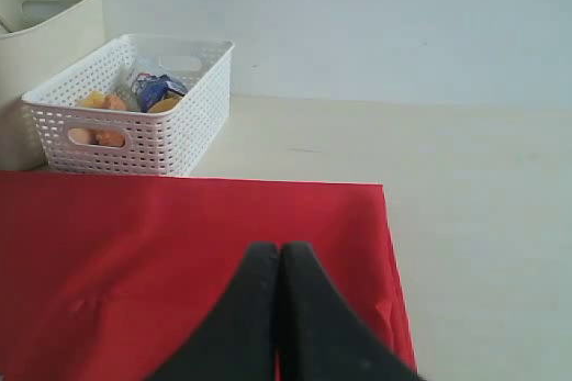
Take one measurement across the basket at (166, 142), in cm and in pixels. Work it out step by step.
Real span: about 21.7 cm
Opposite edges: (23, 99), (228, 109)
Span in the image = sqrt((228 - 23)^2 + (109 - 99)^2) = 205 px
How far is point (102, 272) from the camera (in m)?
0.401
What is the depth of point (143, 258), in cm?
41.5
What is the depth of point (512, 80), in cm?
64.6
